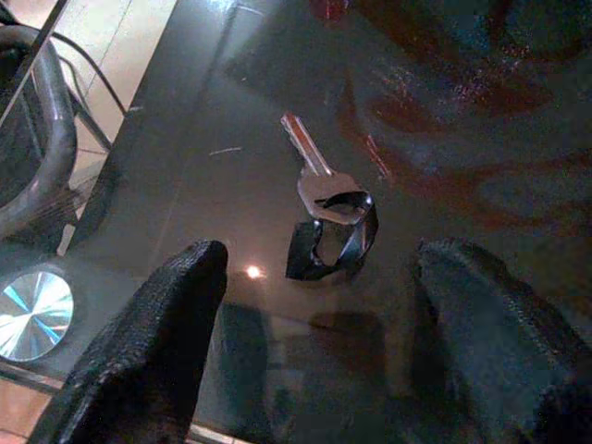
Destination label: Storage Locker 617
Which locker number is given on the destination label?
The destination label gives locker number 617.

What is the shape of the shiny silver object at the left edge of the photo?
The shiny silver object is round, like a disc.

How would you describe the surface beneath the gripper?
It is a dark, glossy, reflective tabletop.

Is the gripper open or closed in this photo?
The gripper is open, with a gap between its two fingers.

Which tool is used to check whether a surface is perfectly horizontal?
A spirit level

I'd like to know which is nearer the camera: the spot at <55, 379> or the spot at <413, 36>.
the spot at <55, 379>

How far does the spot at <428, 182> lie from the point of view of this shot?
129 millimeters

